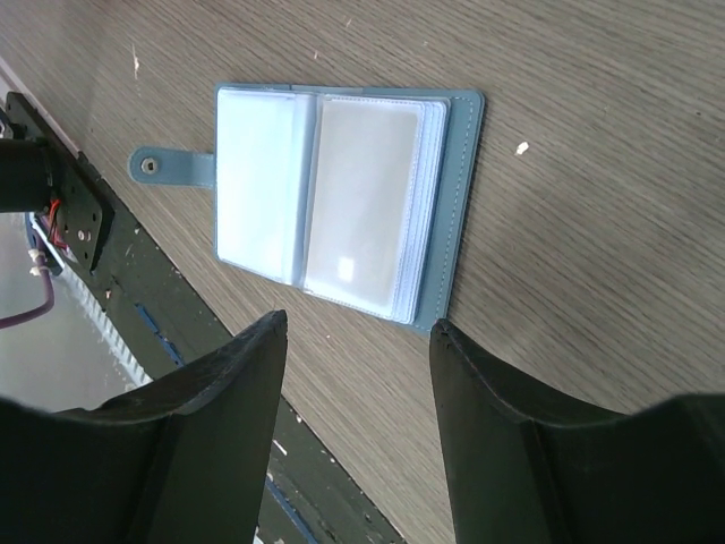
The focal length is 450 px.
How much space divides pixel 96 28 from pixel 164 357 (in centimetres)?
25.2

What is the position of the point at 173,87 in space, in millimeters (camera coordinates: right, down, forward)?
(-124, -119, 286)

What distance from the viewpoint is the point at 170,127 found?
294mm

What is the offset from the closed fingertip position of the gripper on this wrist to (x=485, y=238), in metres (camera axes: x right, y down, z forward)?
(0.052, -0.031, 0.032)

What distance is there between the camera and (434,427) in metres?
0.209

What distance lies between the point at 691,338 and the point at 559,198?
0.063 m

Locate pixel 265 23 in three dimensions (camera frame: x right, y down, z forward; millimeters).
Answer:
(-52, -131, 232)

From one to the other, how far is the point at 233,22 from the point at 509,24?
6.24 inches

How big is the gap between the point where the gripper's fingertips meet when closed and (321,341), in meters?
0.099

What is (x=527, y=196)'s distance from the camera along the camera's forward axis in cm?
16.9

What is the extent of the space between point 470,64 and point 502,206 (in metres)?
0.058

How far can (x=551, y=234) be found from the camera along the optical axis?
0.545 ft

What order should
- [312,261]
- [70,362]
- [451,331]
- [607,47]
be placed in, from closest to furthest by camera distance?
[451,331] → [607,47] → [312,261] → [70,362]

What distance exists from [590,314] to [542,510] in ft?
0.385

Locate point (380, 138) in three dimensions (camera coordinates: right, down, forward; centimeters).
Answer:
(0.7, -5.7, 19.2)

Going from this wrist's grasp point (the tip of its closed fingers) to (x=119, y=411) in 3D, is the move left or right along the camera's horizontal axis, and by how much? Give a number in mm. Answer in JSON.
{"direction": "left", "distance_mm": 35}

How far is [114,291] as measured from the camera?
0.367 m

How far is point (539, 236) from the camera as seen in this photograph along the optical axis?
168 millimetres

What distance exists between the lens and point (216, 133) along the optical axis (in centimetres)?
24.2

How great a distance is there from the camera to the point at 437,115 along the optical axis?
6.91 inches

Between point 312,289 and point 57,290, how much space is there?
0.353 m

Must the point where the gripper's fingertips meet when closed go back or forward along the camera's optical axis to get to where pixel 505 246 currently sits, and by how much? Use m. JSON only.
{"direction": "forward", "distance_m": 0.027}

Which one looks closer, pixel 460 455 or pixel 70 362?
pixel 460 455

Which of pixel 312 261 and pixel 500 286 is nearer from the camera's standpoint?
pixel 500 286

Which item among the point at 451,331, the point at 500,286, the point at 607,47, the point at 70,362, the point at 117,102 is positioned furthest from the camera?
the point at 70,362

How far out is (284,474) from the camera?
279 millimetres

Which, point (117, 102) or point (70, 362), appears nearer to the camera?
point (117, 102)
